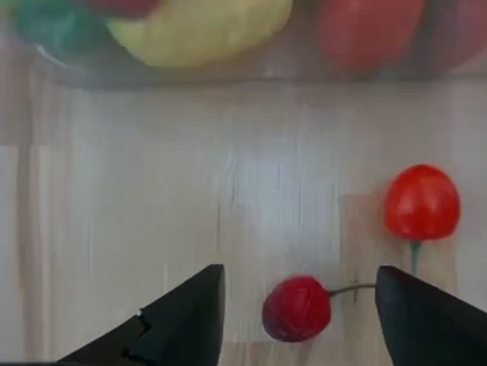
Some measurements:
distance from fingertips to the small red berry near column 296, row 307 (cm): 1
